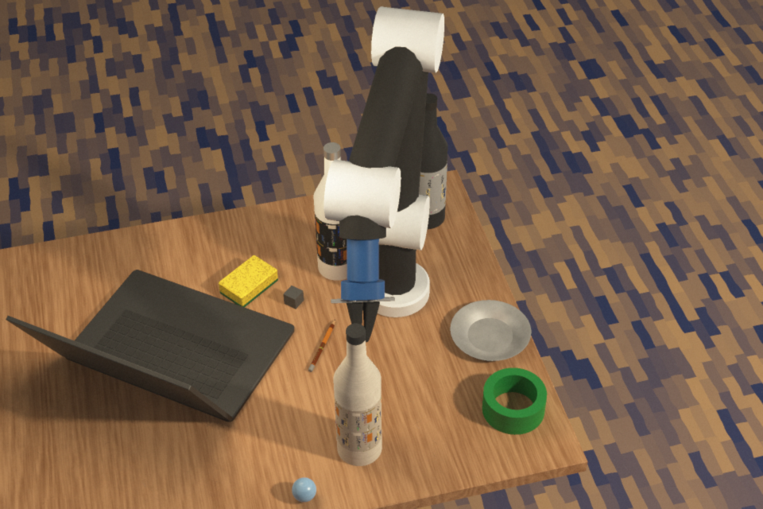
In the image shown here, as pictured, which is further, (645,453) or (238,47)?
(238,47)

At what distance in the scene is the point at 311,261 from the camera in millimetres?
2393

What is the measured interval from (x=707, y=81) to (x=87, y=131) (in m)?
1.889

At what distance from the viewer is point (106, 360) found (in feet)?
6.520

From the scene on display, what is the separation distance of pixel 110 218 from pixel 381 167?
1.590 meters

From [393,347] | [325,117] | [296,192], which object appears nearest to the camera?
[393,347]

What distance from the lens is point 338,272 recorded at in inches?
92.16

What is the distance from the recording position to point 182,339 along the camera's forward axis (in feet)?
7.343

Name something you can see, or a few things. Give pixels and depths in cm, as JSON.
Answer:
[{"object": "laptop", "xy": [176, 343], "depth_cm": 223.0}, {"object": "sponge", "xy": [248, 281], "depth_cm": 231.4}]

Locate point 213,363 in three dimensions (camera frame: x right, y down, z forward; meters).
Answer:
(-0.302, 0.195, 2.196)

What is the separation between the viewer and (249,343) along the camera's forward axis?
7.312 feet

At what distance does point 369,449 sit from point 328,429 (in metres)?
0.110

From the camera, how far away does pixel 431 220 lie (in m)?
2.438

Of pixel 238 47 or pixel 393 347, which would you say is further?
pixel 238 47

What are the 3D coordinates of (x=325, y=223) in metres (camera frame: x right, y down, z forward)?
(-0.103, -0.058, 2.253)

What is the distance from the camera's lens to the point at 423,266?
2.380 meters

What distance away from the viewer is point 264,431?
210.5 cm

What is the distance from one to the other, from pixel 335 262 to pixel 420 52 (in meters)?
0.494
